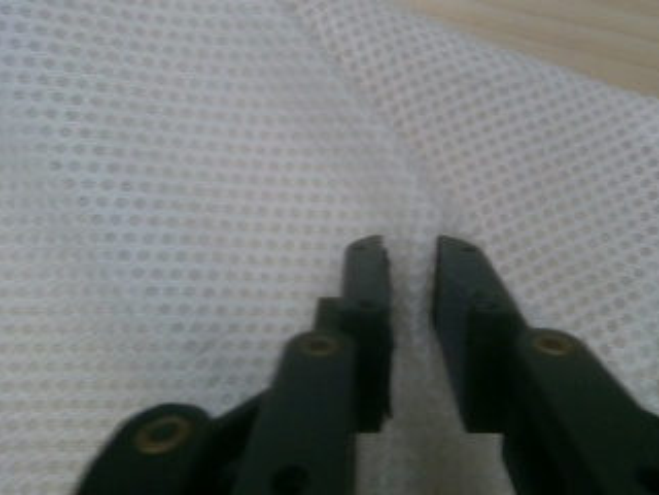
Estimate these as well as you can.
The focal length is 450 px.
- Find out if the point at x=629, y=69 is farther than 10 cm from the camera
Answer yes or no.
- yes
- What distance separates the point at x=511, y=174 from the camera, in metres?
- 0.138 m
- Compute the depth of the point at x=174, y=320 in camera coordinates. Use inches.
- 4.4 in
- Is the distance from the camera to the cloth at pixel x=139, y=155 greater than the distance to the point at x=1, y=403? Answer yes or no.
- yes
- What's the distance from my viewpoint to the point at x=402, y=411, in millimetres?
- 107 mm
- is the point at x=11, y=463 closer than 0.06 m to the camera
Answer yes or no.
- no
